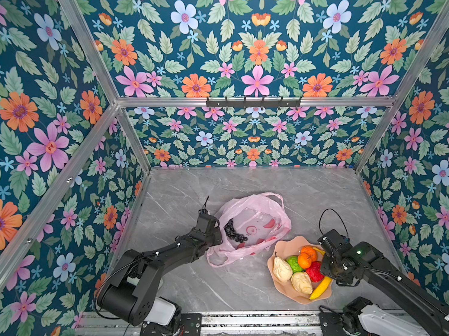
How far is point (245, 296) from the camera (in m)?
0.82
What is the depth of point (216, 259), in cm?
90.5
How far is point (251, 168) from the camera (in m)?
1.24
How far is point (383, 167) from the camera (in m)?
1.07
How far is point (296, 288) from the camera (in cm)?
79.4
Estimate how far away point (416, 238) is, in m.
0.88
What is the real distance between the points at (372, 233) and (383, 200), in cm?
19.3
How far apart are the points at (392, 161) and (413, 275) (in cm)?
48.6
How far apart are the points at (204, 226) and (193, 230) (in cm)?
4.1
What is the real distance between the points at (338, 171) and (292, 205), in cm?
36.8
